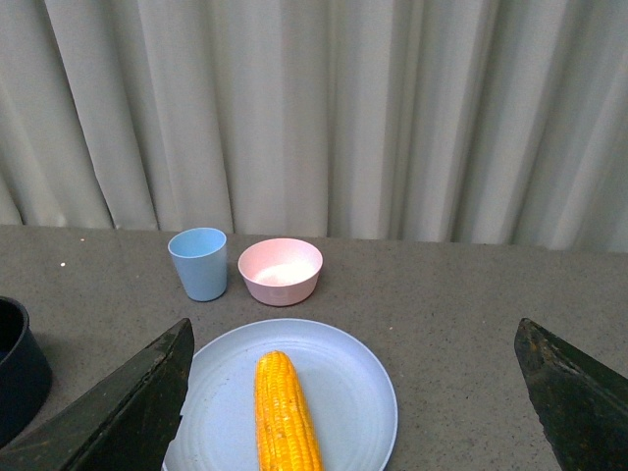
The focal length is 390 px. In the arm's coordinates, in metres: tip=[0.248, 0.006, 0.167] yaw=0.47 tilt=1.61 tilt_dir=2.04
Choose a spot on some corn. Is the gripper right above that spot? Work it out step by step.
Corn: at (287, 437)
Going straight down, the gripper lands: below the image
Offset right in the image ≈ -0.037 m
Offset up in the image ≈ 0.131 m
Image right, in the arm's axes = (cos(yaw), sin(yaw)) = (cos(0.47), sin(0.47)) = (0.892, 0.453)
Image up, in the arm's axes = (-sin(yaw), cos(yaw)) = (-0.453, 0.892)
Move = offset right × image right + offset up × image up = -0.037 × (0.892, 0.453) + 0.131 × (-0.453, 0.892) = (-0.092, 0.100) m
Target = tip + move = (0.248, 0.006) + (-0.092, 0.100) = (0.156, 0.106) m
Distance to move = √((-0.092)² + 0.100²) = 0.136 m
Lined up (within 0.02 m)? 0.136 ≥ 0.02, so no
